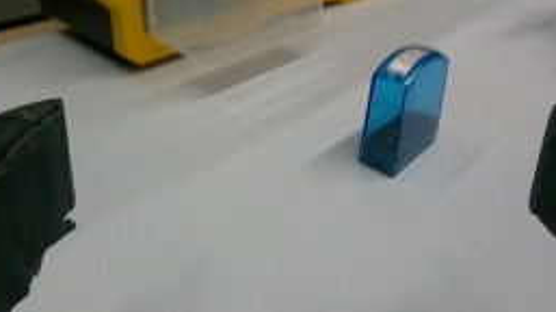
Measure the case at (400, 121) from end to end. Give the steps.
True size ≈ 6.7 cm
Endpoints: (391, 177), (414, 47)
Size in pixels = √((414 - 391)² + (177 - 47)²) = 132 px
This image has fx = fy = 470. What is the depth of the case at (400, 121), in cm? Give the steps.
Distance = focal length × true size / size in pixels = 470 × 6.7 / 132 = 23.9 cm
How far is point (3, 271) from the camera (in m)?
0.070
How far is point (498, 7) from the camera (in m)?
0.499
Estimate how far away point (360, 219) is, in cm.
21.7
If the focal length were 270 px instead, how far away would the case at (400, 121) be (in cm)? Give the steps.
Distance = focal length × true size / size in pixels = 270 × 6.7 / 132 = 13.7 cm
